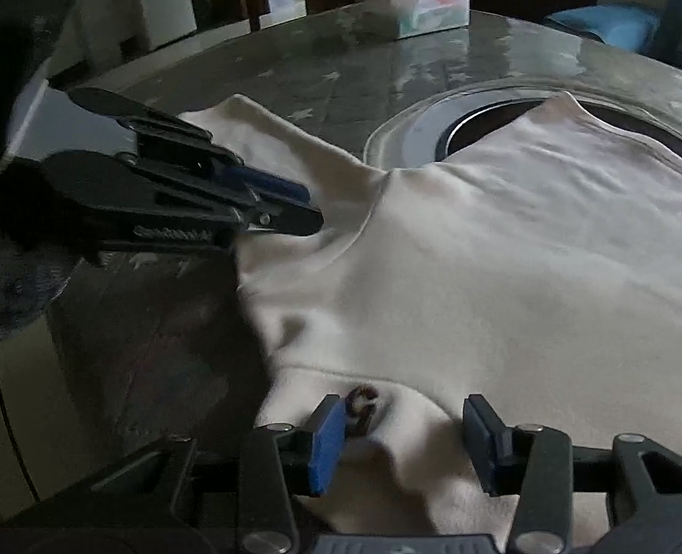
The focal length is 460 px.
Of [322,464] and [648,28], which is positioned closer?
[322,464]

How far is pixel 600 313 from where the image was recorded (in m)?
0.20

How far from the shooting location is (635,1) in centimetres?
137.7

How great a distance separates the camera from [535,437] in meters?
0.09

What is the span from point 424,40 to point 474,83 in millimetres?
164

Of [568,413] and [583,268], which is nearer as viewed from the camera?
[568,413]

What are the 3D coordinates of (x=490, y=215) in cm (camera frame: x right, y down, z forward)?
(8.6, -3.6, 25.9)

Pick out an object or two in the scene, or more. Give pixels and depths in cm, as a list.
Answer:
- brown label (365, 404): 14.7 cm

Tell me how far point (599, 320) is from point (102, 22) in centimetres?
463.4

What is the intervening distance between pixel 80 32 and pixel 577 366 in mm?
4766

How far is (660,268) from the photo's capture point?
8.23 inches

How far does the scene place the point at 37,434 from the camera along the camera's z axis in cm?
19.4

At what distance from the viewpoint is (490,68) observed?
0.44 meters

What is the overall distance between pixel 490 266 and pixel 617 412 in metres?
0.10

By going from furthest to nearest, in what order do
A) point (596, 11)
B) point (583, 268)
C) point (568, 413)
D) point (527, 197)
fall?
point (596, 11), point (527, 197), point (583, 268), point (568, 413)

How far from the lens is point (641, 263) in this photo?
21.4cm

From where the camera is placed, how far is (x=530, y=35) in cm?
53.3

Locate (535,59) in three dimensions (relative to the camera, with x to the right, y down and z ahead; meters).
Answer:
(0.216, -0.256, 0.460)
